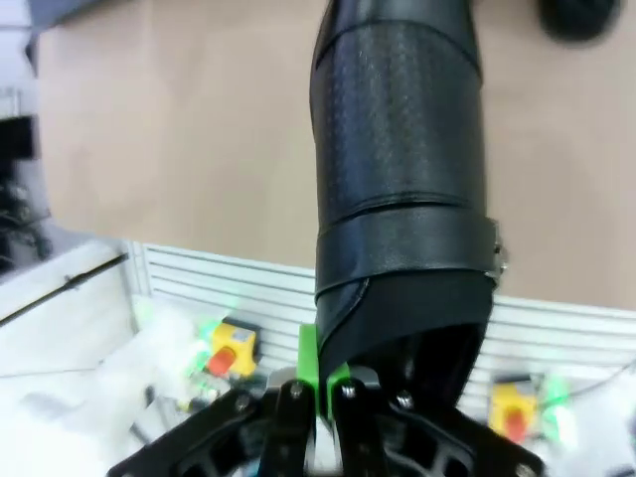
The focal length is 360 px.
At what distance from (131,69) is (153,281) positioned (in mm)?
448

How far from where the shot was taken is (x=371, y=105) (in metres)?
0.111

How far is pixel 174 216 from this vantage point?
446mm

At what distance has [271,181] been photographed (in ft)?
1.266

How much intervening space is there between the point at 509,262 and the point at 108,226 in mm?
549

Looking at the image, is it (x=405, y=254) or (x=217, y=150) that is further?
(x=217, y=150)

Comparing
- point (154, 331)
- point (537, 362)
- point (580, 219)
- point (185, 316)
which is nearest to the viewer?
point (580, 219)

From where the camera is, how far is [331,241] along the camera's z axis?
116 millimetres

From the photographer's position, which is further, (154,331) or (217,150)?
(154,331)

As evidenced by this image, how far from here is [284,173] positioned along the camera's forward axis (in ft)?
1.242

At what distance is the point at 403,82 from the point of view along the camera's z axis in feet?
0.354

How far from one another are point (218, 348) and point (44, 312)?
558mm

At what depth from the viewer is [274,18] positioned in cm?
32.3

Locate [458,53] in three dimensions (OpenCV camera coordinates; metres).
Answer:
(0.051, -0.070, 0.112)

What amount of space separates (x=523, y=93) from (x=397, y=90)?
25.1 centimetres

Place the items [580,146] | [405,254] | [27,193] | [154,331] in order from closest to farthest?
[405,254]
[580,146]
[154,331]
[27,193]

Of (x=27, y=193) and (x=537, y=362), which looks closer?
(x=537, y=362)

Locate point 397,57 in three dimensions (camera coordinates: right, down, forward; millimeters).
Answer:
(27, -63, 108)

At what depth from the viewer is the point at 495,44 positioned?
0.268 meters

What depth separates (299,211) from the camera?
0.388 metres

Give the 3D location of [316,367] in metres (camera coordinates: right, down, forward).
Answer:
(-0.001, 0.040, 0.114)

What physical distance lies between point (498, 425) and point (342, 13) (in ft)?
1.931

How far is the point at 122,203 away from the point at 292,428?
488mm
